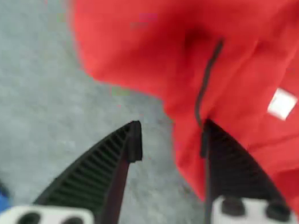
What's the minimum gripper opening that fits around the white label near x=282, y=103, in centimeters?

1.6 centimeters

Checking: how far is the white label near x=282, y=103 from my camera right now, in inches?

6.6 inches

